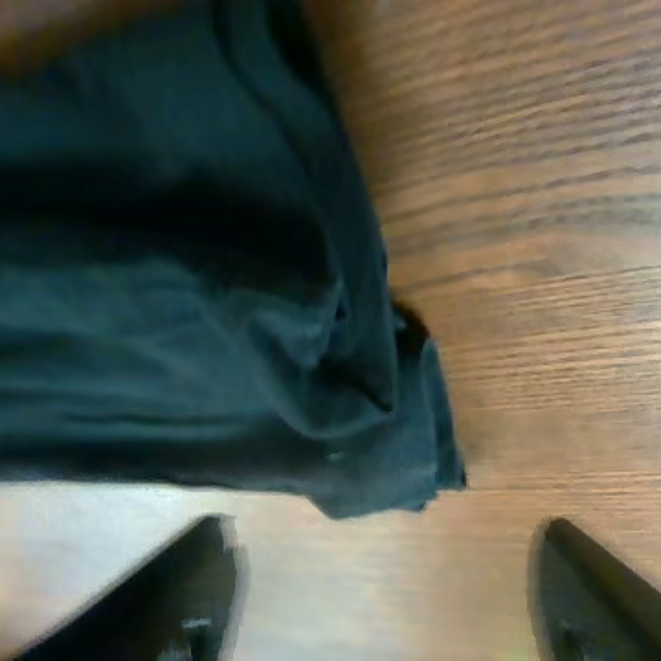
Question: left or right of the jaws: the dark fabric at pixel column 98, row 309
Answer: left

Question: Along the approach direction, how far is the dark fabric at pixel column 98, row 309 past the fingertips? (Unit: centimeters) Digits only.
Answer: 6.5

